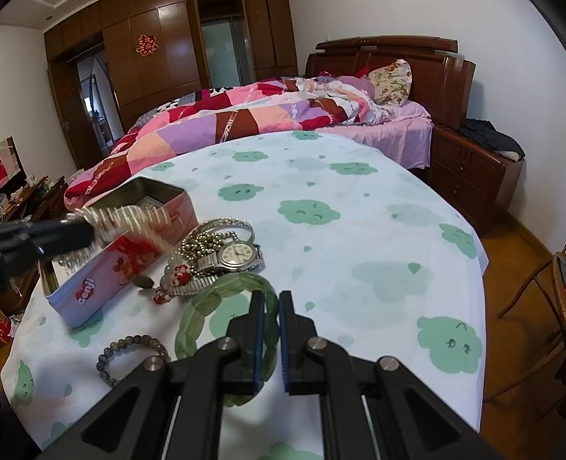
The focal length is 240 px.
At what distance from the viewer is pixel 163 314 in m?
0.17

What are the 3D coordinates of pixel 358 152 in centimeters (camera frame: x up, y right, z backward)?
(13.4, 13.1, -37.6)

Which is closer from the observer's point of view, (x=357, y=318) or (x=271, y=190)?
(x=357, y=318)

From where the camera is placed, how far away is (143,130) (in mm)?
988

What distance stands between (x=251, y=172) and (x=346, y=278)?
23.9cm

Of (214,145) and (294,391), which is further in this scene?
(214,145)

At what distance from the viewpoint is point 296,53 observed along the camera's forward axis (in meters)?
2.80

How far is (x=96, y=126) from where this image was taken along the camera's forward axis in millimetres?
2863

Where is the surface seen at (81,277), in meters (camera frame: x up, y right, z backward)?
(-0.041, -0.182, -0.152)

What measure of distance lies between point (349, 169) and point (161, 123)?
1.05 m

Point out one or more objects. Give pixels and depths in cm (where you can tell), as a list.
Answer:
- green jade bracelet (213,302)
- patchwork quilt (237,118): 91.9 cm
- wristwatch (237,256): 20.6 cm
- wooden nightstand (475,175)
- round table (372,226): 23.2 cm

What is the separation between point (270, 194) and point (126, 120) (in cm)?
339.3

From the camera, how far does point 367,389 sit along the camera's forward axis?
0.204 ft

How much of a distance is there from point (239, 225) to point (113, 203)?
0.701 ft

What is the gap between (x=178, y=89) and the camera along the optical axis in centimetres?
255.5

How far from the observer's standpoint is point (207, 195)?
32.3 cm

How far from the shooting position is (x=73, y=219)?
10.1cm

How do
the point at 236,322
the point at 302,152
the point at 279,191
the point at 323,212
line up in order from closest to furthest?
the point at 236,322 < the point at 323,212 < the point at 279,191 < the point at 302,152
